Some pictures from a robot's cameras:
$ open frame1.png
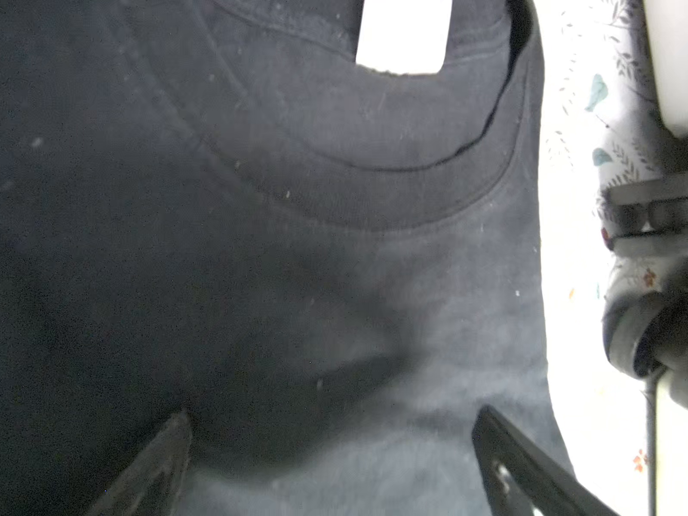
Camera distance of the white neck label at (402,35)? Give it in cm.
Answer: 9.9
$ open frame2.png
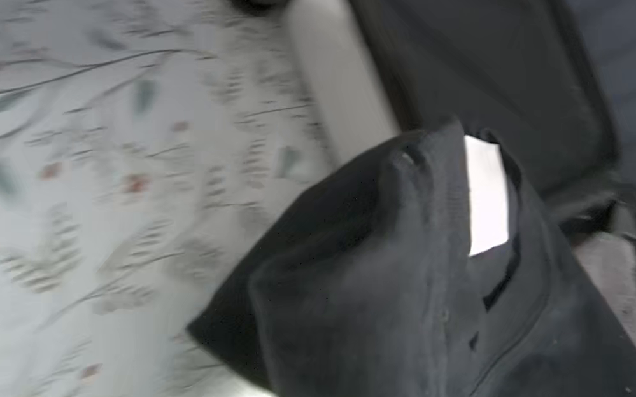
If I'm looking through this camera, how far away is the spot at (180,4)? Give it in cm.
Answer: 34.5
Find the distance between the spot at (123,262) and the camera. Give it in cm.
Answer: 29.1
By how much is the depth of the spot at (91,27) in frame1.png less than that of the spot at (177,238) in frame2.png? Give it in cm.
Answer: 24.0
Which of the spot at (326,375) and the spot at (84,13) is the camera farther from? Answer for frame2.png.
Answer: spot at (84,13)
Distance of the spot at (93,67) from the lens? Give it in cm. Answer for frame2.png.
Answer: 30.4
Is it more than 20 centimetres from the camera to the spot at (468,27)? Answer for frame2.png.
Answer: yes
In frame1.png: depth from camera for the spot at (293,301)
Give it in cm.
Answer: 9.5
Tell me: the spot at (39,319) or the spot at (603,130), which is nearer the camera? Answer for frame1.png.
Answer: spot at (39,319)
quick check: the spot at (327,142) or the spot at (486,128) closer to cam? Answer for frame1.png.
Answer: spot at (327,142)
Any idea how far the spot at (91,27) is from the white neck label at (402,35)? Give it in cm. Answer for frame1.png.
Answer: 9.0
